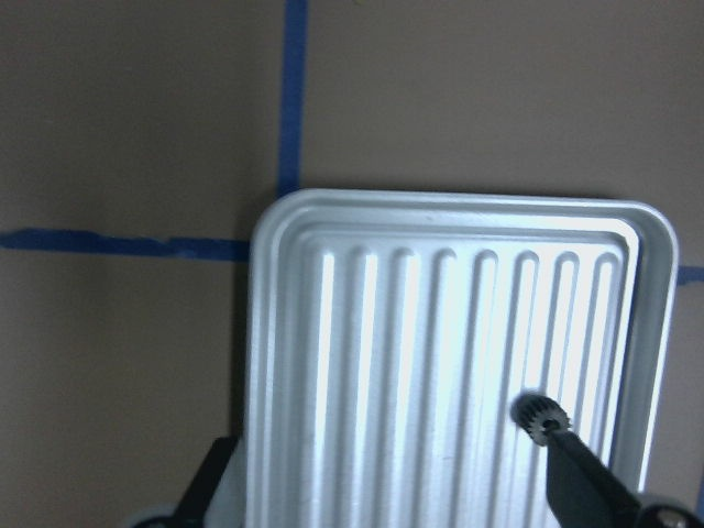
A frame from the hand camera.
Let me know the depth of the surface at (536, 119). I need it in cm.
I'd say 23.9 cm.

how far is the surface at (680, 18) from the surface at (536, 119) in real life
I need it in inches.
That's roughly 3.3 in.

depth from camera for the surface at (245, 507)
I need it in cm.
It's about 24.4 cm away.

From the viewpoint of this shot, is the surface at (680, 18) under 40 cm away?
Yes

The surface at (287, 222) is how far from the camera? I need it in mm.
That's 232 mm.

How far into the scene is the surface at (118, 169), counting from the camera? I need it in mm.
Somewhere near 224 mm.

